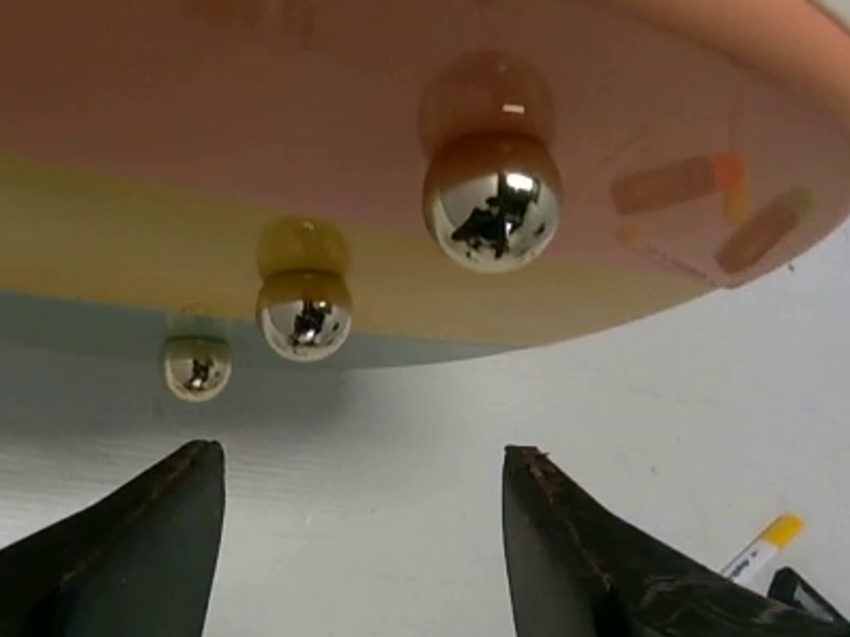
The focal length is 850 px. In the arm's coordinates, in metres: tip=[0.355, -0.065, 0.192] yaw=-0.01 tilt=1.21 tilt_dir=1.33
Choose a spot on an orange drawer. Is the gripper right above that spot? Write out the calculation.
Orange drawer: at (149, 39)
Going straight down, the gripper lands at: (112, 524)
Gap right in the image ≈ -0.051 m (measured parallel to the ground, though from here the point appears right of the landing spot)
Gap up in the image ≈ 0.044 m
Image right, in the arm's axes = (cos(yaw), sin(yaw)) = (cos(-0.01), sin(-0.01)) = (1.000, -0.010)
Image up, in the arm's axes = (-sin(yaw), cos(yaw)) = (0.010, 1.000)
Move = gap right · image right + gap up · image up = -0.051 · (1.000, -0.010) + 0.044 · (0.010, 1.000) = (-0.051, 0.045) m
Goal = tip + move = (0.355, -0.065) + (-0.051, 0.045) = (0.304, -0.020) m
Distance to move = √((-0.051)² + 0.045²) = 0.068 m
Lined up (within 0.02 m)? 0.068 ≥ 0.02, so no
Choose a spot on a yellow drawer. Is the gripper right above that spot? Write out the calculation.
Yellow drawer: at (1, 200)
Going straight down, the gripper lands at: (112, 524)
Gap right in the image ≈ -0.061 m
Gap up in the image ≈ 0.045 m
Image right, in the arm's axes = (cos(yaw), sin(yaw)) = (cos(-0.01), sin(-0.01)) = (1.000, -0.010)
Image up, in the arm's axes = (-sin(yaw), cos(yaw)) = (0.010, 1.000)
Move = gap right · image right + gap up · image up = -0.061 · (1.000, -0.010) + 0.045 · (0.010, 1.000) = (-0.061, 0.046) m
Goal = tip + move = (0.355, -0.065) + (-0.061, 0.046) = (0.294, -0.019) m
Distance to move = √((-0.061)² + 0.046²) = 0.076 m
Lined up (within 0.02 m)? 0.076 ≥ 0.02, so no
